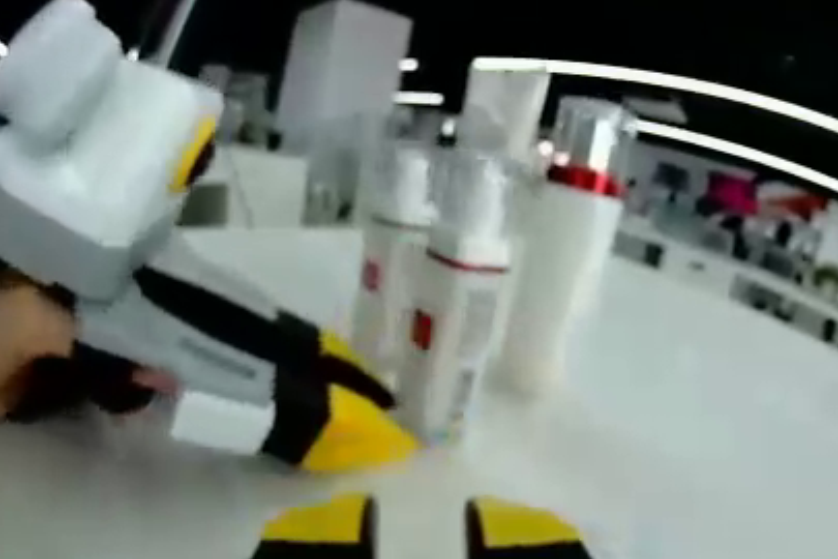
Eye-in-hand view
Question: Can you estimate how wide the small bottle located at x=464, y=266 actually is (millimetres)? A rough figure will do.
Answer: approximately 36 mm

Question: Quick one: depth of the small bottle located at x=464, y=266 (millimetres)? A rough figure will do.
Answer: approximately 173 mm

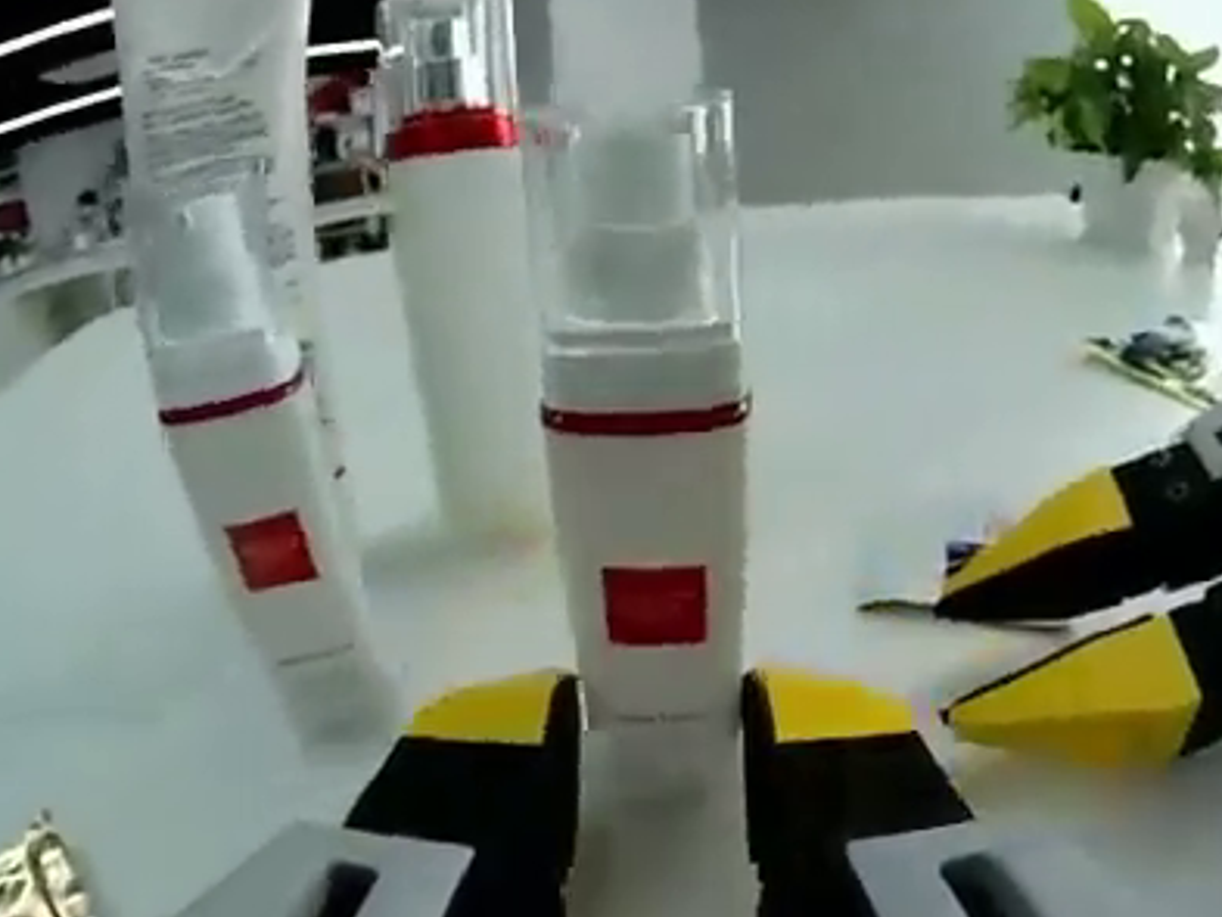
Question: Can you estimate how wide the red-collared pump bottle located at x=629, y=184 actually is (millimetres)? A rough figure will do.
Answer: approximately 26 mm

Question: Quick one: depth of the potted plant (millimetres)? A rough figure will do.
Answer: approximately 675 mm

